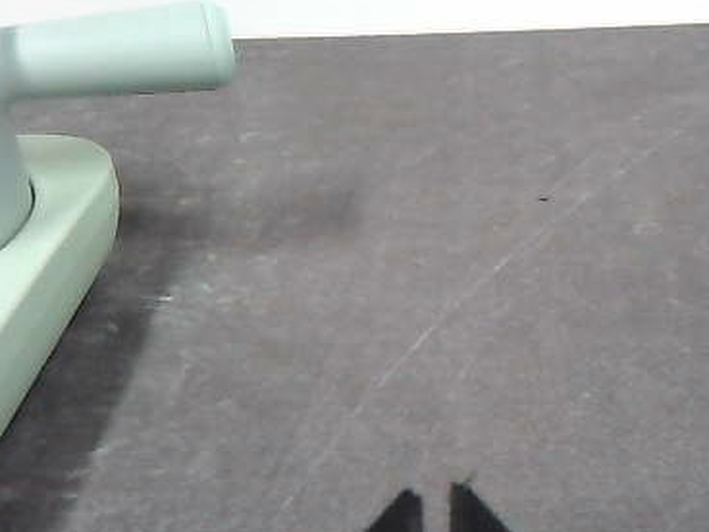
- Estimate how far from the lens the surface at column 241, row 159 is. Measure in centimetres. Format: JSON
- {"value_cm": 52.7}
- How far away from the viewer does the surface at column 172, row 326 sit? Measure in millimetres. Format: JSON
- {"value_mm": 378}
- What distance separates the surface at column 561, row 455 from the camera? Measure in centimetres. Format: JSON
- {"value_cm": 29.2}
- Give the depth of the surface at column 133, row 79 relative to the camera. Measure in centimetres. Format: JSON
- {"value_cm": 33.2}
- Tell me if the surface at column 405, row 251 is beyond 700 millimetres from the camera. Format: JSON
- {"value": false}
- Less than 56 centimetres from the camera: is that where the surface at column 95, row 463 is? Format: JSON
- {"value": true}
